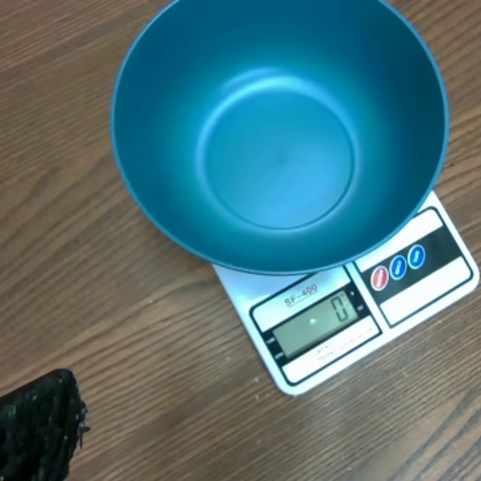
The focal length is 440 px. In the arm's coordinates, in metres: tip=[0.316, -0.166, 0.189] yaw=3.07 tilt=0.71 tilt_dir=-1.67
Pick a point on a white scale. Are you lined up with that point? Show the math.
White scale: at (324, 315)
Going straight down, the gripper lands at: (282, 369)
Offset right in the image ≈ 0.026 m
Offset up in the image ≈ 0.033 m
Image right, in the arm's axes = (cos(yaw), sin(yaw)) = (cos(3.07), sin(3.07)) = (-0.997, 0.072)
Image up, in the arm's axes = (-sin(yaw), cos(yaw)) = (-0.072, -0.997)
Move = offset right × image right + offset up × image up = 0.026 × (-0.997, 0.072) + 0.033 × (-0.072, -0.997) = (-0.028, -0.031) m
New position = tip + move = (0.316, -0.166) + (-0.028, -0.031) = (0.288, -0.197) m
Distance to move = √((-0.028)² + (-0.031)²) = 0.042 m
Lined up (within 0.02 m)? 0.042 ≥ 0.02, so no
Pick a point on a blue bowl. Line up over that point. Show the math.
Blue bowl: at (282, 119)
Going straight down, the gripper lands at: (282, 369)
Offset right in the image ≈ -0.003 m
Offset up in the image ≈ 0.161 m
Image right, in the arm's axes = (cos(yaw), sin(yaw)) = (cos(3.07), sin(3.07)) = (-0.997, 0.072)
Image up, in the arm's axes = (-sin(yaw), cos(yaw)) = (-0.072, -0.997)
Move = offset right × image right + offset up × image up = -0.003 × (-0.997, 0.072) + 0.161 × (-0.072, -0.997) = (-0.009, -0.161) m
New position = tip + move = (0.316, -0.166) + (-0.009, -0.161) = (0.307, -0.327) m
Distance to move = √((-0.009)² + (-0.161)²) = 0.161 m
Already lined up (within 0.02 m)? 0.161 ≥ 0.02, so no
